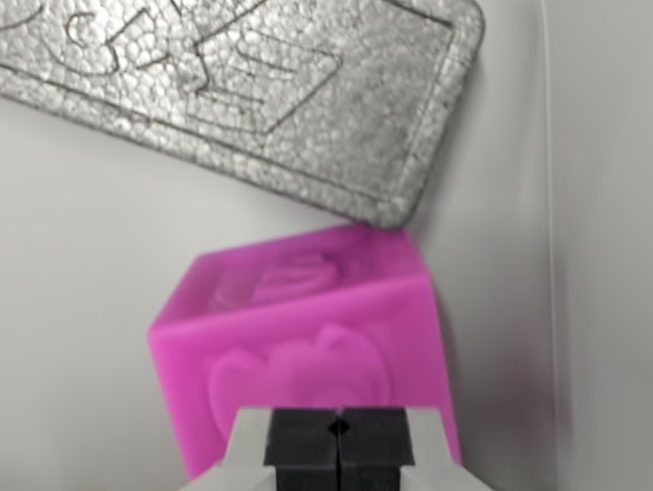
further back: pixel 91,407 or pixel 63,65 ... Pixel 91,407.
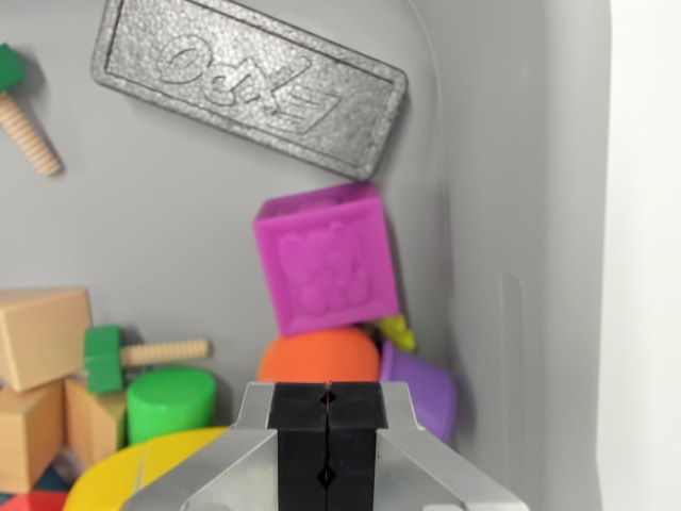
further back: pixel 230,92 or pixel 246,378 ... Pixel 246,378.
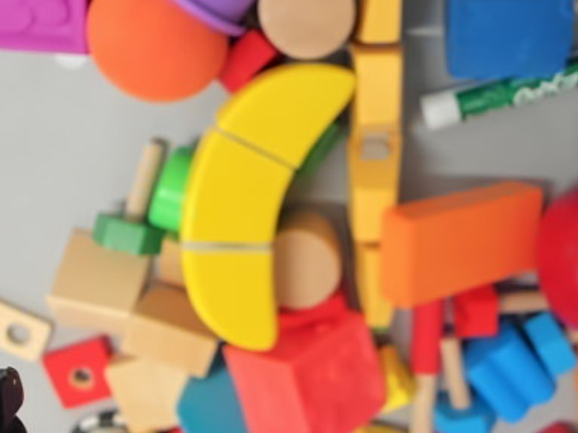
further back: pixel 276,142 or pixel 359,400 ... Pixel 359,400.
